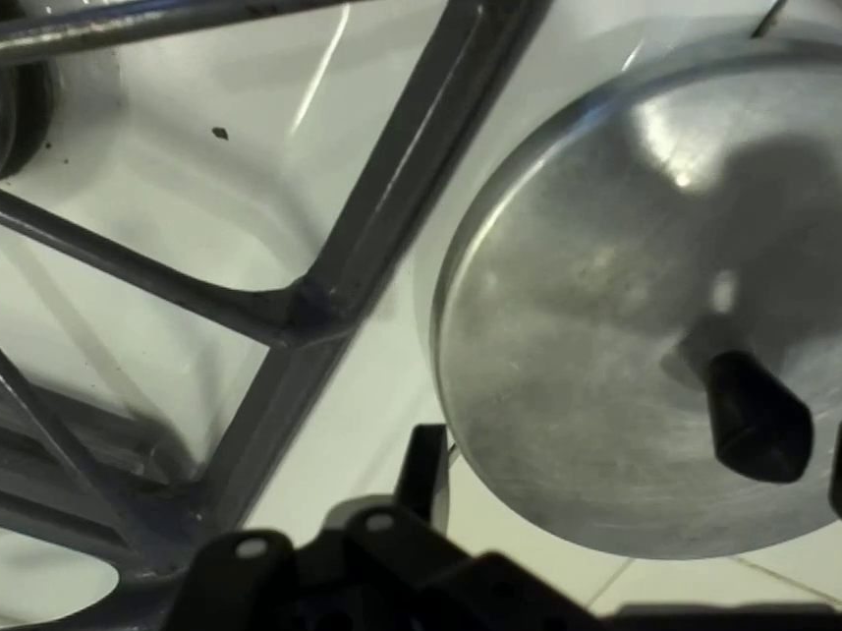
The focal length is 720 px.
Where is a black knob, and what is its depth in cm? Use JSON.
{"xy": [759, 418], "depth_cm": 16.3}
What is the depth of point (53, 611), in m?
0.319
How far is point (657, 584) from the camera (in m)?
0.281
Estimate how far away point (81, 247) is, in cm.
17.1
